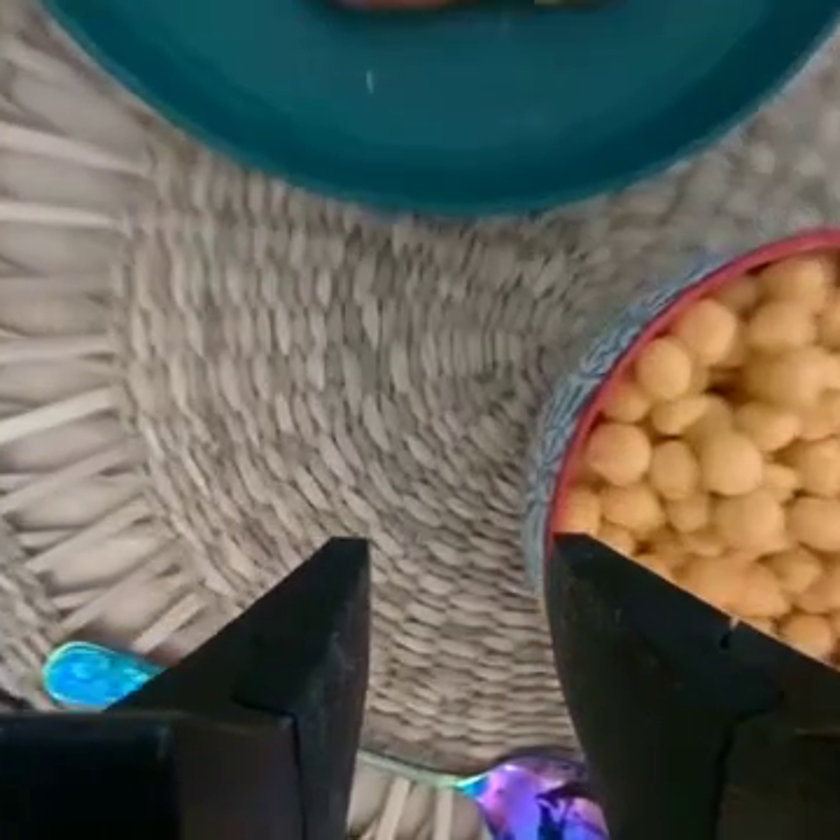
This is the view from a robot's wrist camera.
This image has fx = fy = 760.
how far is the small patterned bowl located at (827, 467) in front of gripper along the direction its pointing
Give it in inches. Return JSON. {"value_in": 1.7}
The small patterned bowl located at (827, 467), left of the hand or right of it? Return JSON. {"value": "right"}
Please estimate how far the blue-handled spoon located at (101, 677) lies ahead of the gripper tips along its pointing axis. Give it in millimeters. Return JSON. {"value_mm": 59}
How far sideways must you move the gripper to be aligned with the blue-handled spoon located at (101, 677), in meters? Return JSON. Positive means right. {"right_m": -0.085}
